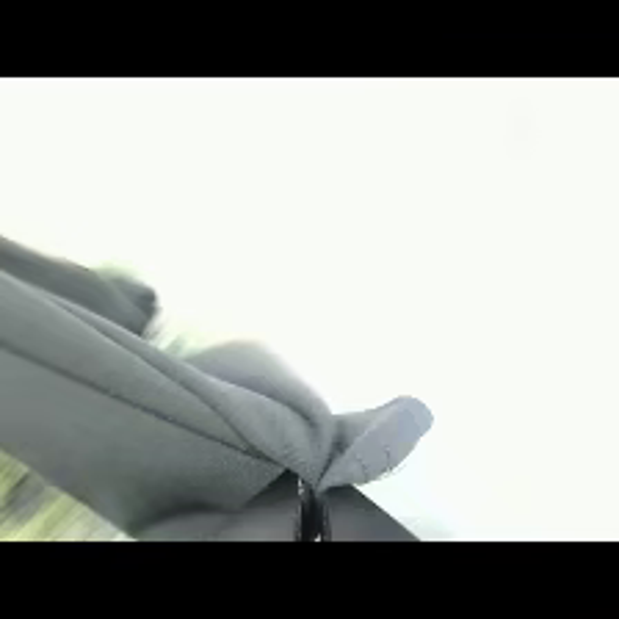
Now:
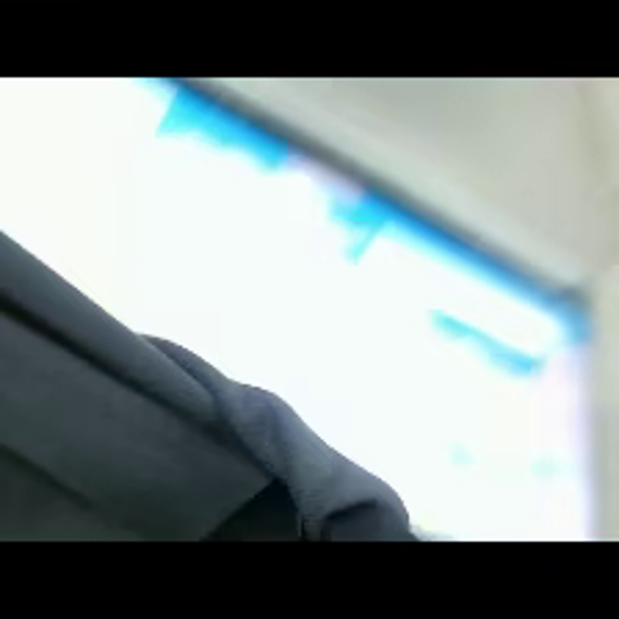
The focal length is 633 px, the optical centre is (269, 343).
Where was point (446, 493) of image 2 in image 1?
out of view
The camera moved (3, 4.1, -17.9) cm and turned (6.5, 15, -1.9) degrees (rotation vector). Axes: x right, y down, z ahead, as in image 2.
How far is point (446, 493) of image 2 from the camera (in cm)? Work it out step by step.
In image 1: out of view, so can't triangulate
Estimated depth ≈ 69.3 cm
